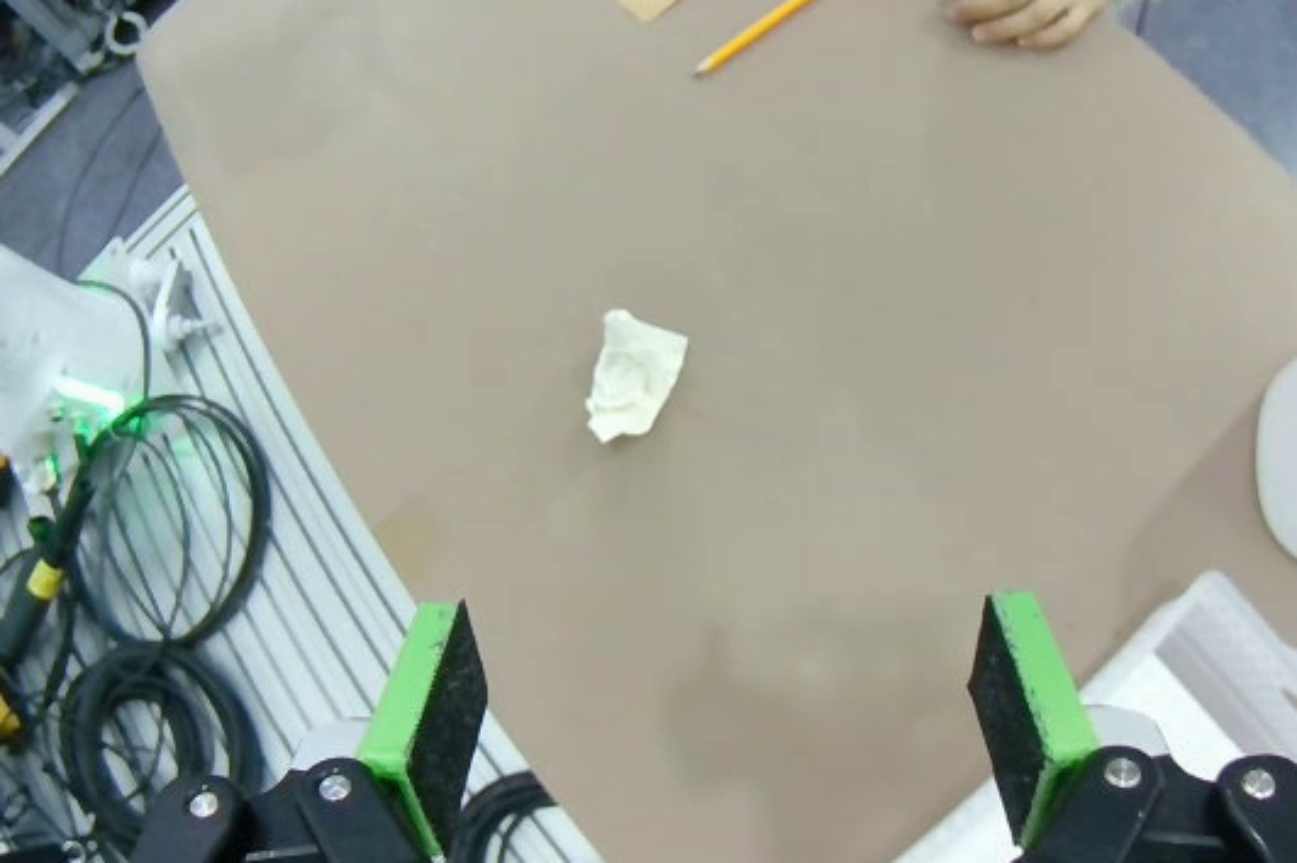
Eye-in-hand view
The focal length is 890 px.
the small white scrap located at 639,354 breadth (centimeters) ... 4.5
